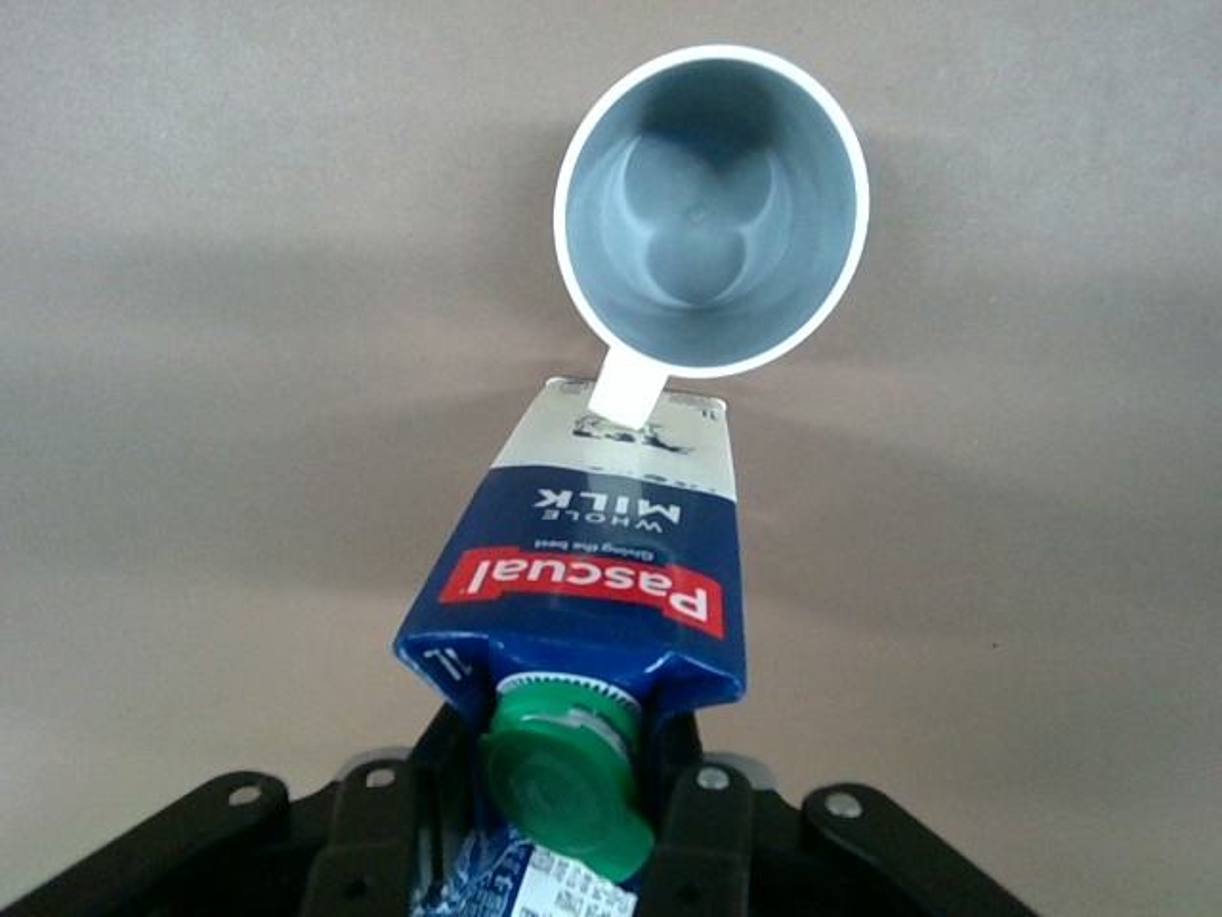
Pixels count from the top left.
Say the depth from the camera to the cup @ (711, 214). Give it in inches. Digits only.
10.9
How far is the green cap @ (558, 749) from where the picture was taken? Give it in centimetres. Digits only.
12.8
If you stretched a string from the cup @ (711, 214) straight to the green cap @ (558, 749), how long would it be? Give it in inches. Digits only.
8.3
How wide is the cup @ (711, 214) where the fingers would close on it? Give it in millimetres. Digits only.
79
